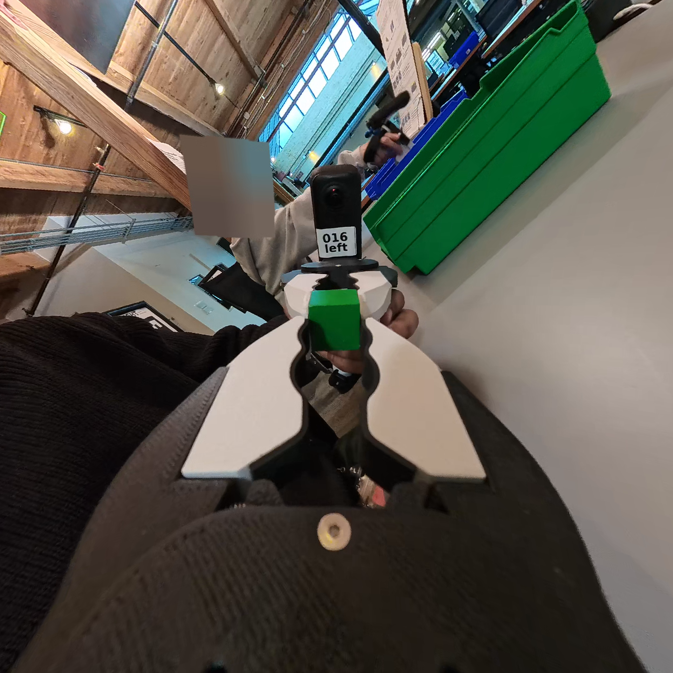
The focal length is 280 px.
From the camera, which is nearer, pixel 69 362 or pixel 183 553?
pixel 183 553

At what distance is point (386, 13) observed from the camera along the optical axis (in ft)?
3.282

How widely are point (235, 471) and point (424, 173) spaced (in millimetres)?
368

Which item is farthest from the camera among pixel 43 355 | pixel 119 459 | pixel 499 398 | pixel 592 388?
pixel 43 355

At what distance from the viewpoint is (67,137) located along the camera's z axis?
119.06 inches

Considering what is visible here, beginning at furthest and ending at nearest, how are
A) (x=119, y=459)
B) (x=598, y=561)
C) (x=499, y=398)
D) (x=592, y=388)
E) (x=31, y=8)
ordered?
(x=31, y=8), (x=119, y=459), (x=499, y=398), (x=592, y=388), (x=598, y=561)

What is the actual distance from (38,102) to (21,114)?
17.9 centimetres

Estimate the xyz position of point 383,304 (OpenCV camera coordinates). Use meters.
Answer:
(0.029, -0.020, 0.173)

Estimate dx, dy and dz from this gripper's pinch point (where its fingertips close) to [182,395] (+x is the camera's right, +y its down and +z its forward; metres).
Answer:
(-0.183, 0.077, 0.190)

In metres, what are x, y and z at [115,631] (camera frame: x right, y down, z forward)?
(-0.031, 0.041, 0.039)

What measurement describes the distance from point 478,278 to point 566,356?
0.145m

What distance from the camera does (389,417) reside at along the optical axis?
0.078 meters

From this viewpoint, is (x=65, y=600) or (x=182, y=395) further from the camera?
(x=182, y=395)

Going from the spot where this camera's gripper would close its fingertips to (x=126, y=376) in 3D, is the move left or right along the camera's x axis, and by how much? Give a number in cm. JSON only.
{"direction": "left", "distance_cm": 23.4}

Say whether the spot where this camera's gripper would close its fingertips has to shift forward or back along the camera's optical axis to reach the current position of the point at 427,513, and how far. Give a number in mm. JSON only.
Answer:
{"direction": "back", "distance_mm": 92}

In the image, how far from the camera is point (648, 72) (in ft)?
0.936

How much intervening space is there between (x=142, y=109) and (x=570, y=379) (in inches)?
193.88

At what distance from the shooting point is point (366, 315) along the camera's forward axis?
0.513ft

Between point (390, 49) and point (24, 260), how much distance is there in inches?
184.39

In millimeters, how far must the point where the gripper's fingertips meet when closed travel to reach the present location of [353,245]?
159

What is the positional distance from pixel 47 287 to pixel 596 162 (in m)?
5.343

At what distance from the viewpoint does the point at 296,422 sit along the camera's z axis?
76mm

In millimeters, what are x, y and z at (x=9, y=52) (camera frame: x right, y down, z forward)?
(-1719, -1492, 1483)

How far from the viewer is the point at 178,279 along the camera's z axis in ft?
14.517

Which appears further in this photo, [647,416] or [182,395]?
[182,395]

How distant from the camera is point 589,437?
134mm

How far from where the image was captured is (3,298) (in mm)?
3677
